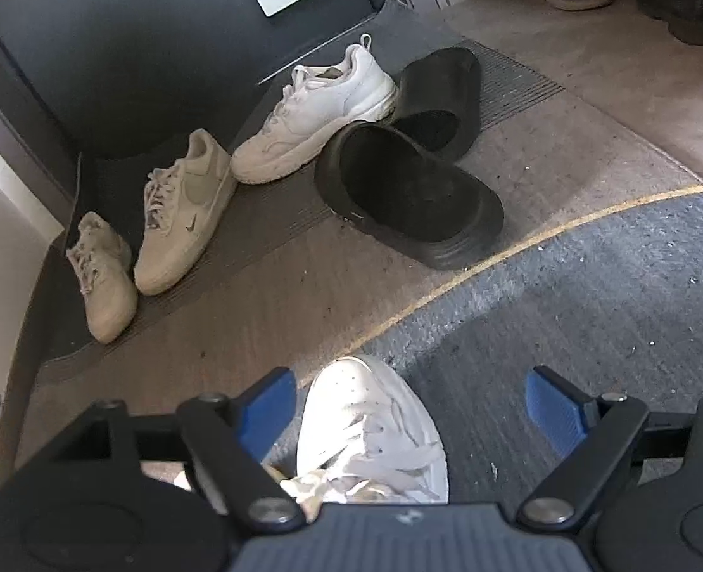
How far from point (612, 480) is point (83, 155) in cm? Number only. 128.5
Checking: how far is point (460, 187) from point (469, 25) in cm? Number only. 57.6
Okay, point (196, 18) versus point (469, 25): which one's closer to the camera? point (469, 25)
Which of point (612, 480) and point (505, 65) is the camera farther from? point (505, 65)
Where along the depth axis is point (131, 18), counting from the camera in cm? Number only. 93.0
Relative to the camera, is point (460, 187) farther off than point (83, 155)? No
